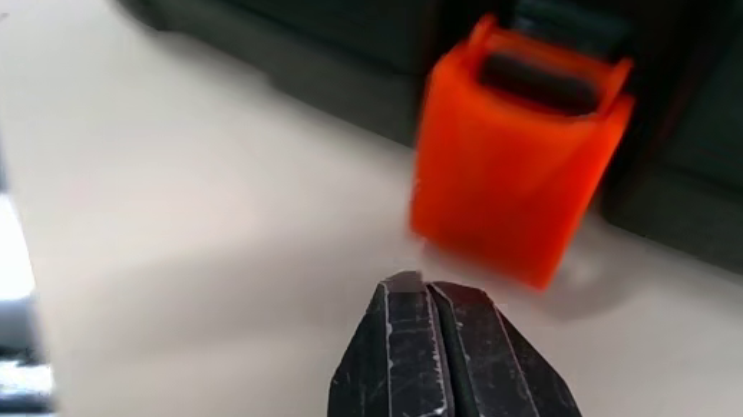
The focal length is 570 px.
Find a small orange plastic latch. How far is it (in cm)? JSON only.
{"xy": [519, 152], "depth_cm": 7.9}
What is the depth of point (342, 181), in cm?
12.3
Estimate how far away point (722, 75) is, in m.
0.068
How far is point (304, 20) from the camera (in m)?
0.092
